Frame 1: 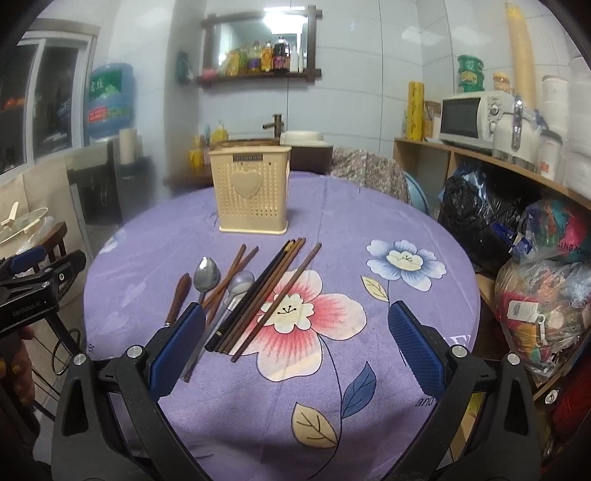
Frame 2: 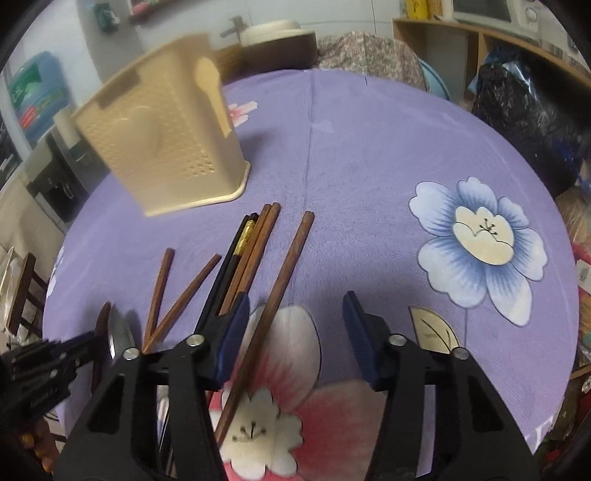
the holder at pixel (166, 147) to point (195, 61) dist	7.5 centimetres.
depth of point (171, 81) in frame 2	11.1 centimetres.
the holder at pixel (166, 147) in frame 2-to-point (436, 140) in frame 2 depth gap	5.5 centimetres.
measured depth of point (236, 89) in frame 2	42.8 centimetres.
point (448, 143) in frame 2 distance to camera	20.5 centimetres.
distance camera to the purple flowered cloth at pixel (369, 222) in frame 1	47.1 centimetres.
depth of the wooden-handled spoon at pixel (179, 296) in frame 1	25.1 centimetres.
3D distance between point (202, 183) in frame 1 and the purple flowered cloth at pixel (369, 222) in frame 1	81.2 centimetres.
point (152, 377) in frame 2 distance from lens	6.0 centimetres.
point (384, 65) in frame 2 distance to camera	53.0 centimetres.
